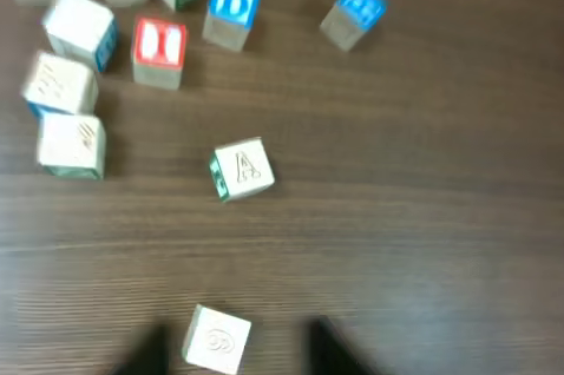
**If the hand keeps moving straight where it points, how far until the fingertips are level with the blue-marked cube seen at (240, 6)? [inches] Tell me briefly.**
The axial distance from the jaws to the blue-marked cube seen at (240, 6) is 8.4 inches.

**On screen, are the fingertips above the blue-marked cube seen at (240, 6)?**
No.

